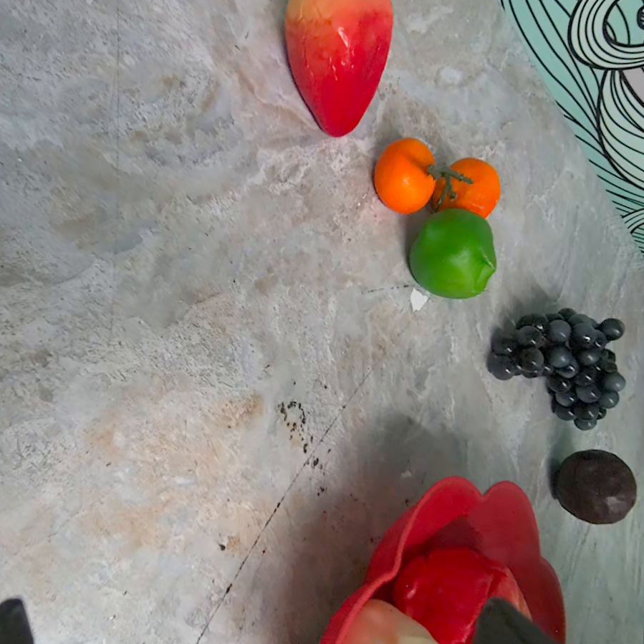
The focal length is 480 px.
Compared with the spot now at the image centre, does the green lime slip out of the picture earlier or later when the camera turns left? Earlier
If this photo is mirrored horizontally, which side of the green lime will the strawberry at (342, 1) be on, right or left? Right
Sweeping your eyes across from the right edge, would the dark wrinkled fruit at (594, 479) be seen after or before the midpoint? Before
Would tapping the fruit bowl at (456, 515) from the right move it closer to the middle of the image? Yes
After applying np.flipud to the image, which would appear higher, the dark wrinkled fruit at (594, 479) or the strawberry at (342, 1)? The dark wrinkled fruit
In a per-half count of items, which half's total, right or left, does the dark wrinkled fruit at (594, 479) not add to? Left
